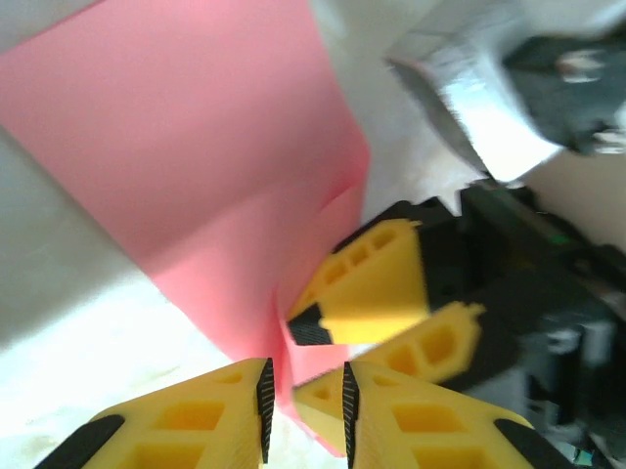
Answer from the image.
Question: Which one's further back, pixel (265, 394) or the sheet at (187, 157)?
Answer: The sheet at (187, 157) sits farther back.

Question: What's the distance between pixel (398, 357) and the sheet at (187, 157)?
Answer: The distance is about 8.5cm.

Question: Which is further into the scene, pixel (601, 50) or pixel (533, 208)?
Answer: Pixel (533, 208) lies farther out.

